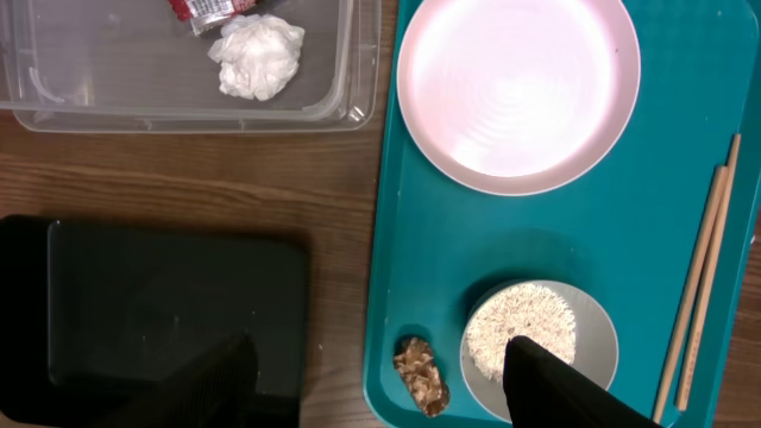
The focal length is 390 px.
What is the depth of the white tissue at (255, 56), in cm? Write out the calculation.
True size ~ 7.3 cm
Edges: (210, 48), (298, 64)
Size in pixels = sqrt((298 - 210)**2 + (64 - 48)**2) = 89 px
Depth = focal length * true size / size in pixels = 390 * 7.3 / 89 = 32.0 cm
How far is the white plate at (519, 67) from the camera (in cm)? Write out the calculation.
True size ~ 18.6 cm
Edges: (398, 97), (635, 97)
Size in pixels = 635 - 398 = 237 px
Depth = focal length * true size / size in pixels = 390 * 18.6 / 237 = 30.6 cm
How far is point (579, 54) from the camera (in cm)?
31.2
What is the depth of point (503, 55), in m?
0.316
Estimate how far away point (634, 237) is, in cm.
32.8
